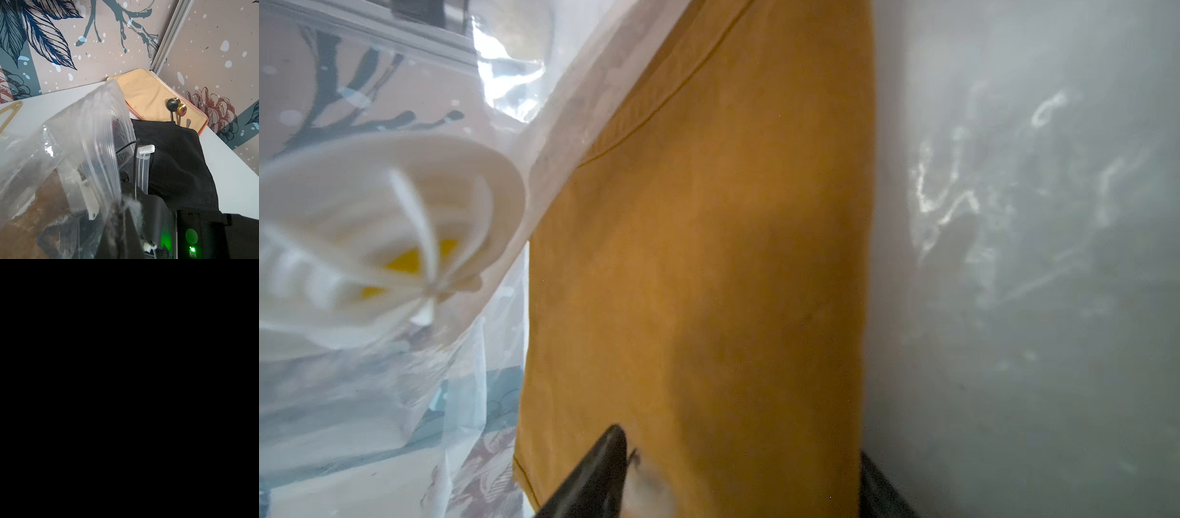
(1) Is it the point at column 161, row 138 or the point at column 109, row 233 that's closer to the camera?
Solution: The point at column 109, row 233
(2) Is it the point at column 165, row 74 or the point at column 187, row 196 that's closer to the camera?
Solution: The point at column 187, row 196
(3) Is it the point at column 184, row 192 or the point at column 74, row 92 that's closer to the camera?
Solution: The point at column 184, row 192
(4) Please report the distance between the lens and the point at column 46, row 38. [millimeters] No need to be exact. Say it as you would aloud.
Solution: Four hundred nine millimetres
(5) Taking depth into account, what's the distance between the point at column 165, row 74 and the point at column 109, row 233? [millimeters] No need to be exact. Say it as you would aloud.
Solution: Eight hundred sixteen millimetres
(6) Give the 3D distance separating the point at column 184, row 192 and the point at column 46, row 38. [millimeters] No need to be exact. Say it as you would aloud.
Solution: Five hundred forty-one millimetres
